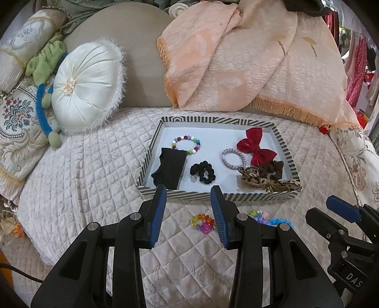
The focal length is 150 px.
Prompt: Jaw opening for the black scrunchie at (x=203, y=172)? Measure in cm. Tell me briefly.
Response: Around 5.1cm, I'd say.

